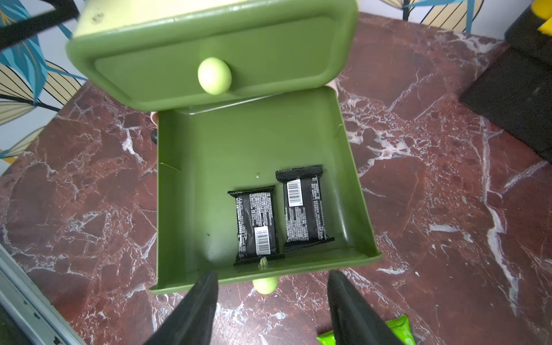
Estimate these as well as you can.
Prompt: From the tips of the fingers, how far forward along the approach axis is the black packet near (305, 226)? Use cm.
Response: about 9.2 centimeters

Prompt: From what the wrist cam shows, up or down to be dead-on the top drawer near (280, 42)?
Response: up

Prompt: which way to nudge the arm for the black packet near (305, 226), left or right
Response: right

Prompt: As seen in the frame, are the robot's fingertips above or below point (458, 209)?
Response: below

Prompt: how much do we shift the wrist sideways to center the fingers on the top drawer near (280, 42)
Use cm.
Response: 0.5 centimeters to the right

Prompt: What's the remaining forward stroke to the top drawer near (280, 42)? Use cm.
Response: about 9.2 centimeters

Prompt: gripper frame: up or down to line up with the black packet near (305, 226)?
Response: down

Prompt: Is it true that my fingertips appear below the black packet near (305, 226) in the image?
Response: yes

